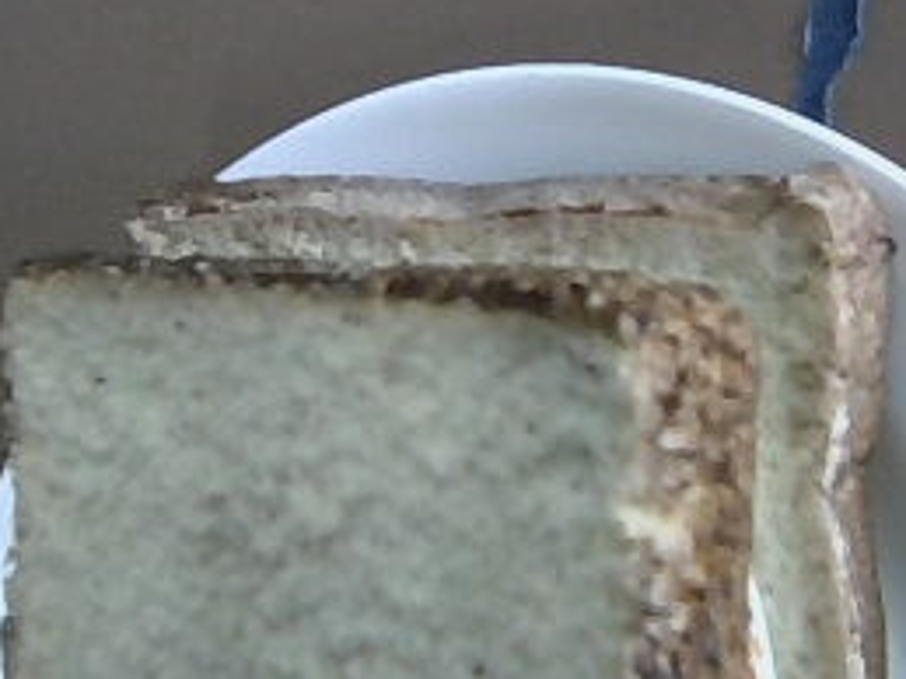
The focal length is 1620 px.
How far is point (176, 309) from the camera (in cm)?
15.2
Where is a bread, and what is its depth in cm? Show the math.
Pixel: (383, 551)
Opposite edges: (8, 639), (746, 649)
Apparent size = sqrt((746 - 8)^2 + (649 - 639)^2) = 738 px
True size ≈ 7.1 cm
Distance = focal length * true size / apparent size = 1620 * 7.1 / 738 = 15.6 cm
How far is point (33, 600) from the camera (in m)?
0.157
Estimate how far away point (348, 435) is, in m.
0.147
